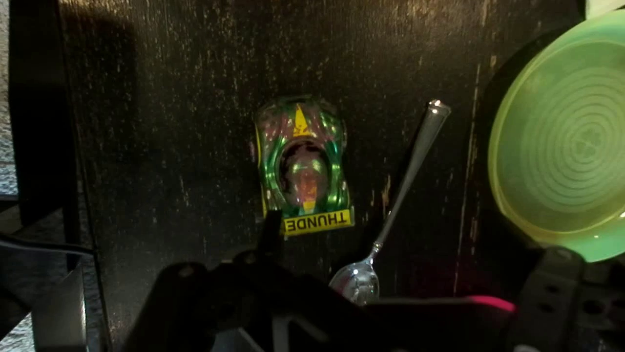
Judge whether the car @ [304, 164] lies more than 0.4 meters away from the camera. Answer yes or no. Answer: No
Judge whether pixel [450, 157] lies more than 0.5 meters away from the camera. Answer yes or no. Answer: No
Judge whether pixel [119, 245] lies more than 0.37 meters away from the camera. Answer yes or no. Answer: No
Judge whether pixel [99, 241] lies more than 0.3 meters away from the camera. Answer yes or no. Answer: No
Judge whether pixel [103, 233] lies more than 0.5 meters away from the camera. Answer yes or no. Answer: No
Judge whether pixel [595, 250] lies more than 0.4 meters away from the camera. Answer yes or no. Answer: No
